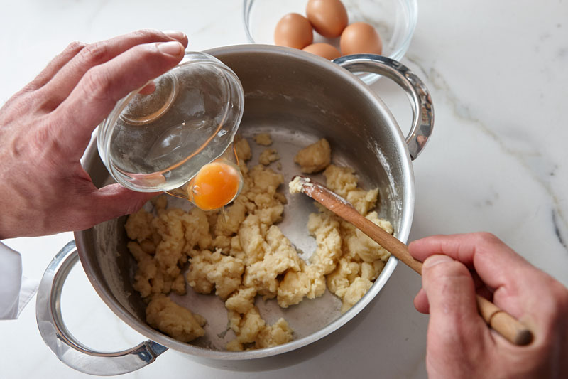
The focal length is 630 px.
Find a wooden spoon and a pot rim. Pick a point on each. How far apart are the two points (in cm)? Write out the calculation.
Wooden spoon: at (405, 256), depth: about 40.2 cm
Pot rim: at (335, 323), depth: about 39.2 cm
Offset in the image plane: about 6.1 cm
Depth offset = 40.2 - 39.2 = 1.0 cm
Straight-line distance = sqrt(offset in the image plane^2 + depth offset^2) = sqrt(6.1^2 + 1.0^2) = 6.2 cm
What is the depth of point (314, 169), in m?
0.542
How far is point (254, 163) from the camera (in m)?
0.559
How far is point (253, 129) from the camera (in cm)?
57.2
